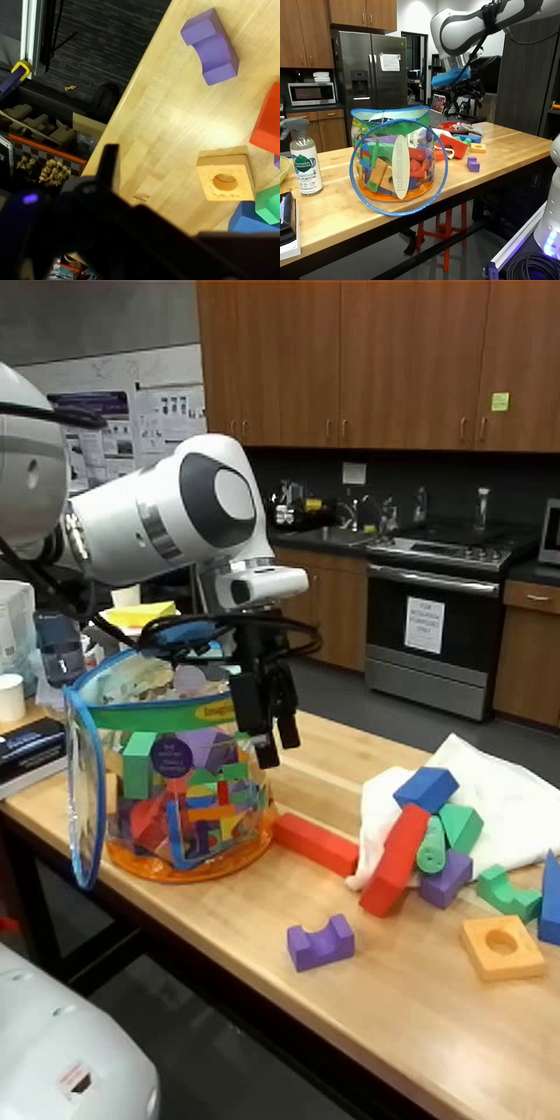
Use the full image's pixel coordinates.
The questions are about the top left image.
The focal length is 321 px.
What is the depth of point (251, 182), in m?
0.498
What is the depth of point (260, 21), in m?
0.366
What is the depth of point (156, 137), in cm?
51.7
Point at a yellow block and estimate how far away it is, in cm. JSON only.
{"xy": [219, 169], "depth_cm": 49.5}
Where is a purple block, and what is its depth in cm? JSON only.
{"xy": [212, 48], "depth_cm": 37.8}
